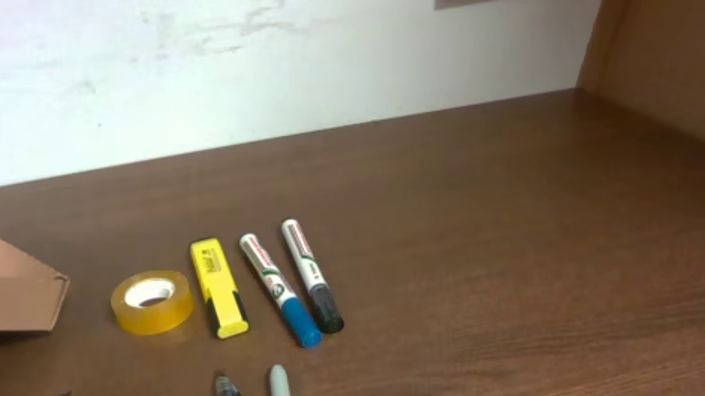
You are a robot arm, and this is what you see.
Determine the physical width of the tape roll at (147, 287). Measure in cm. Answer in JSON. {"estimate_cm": 5.6}
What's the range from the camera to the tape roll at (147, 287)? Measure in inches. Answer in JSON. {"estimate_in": 14.6}
